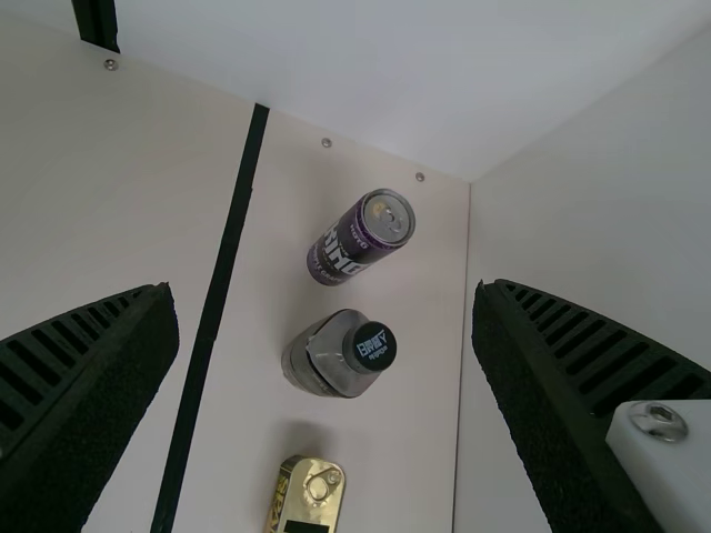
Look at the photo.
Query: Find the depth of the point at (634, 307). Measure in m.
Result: That's 0.36 meters.
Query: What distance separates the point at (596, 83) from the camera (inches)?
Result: Roughly 18 inches from the viewpoint.
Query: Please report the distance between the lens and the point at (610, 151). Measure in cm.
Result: Approximately 43 centimeters.
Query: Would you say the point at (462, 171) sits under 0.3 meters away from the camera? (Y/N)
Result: N
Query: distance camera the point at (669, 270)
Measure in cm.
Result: 34 centimeters or so.
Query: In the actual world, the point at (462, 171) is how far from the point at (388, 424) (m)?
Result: About 0.36 meters, straight-line.
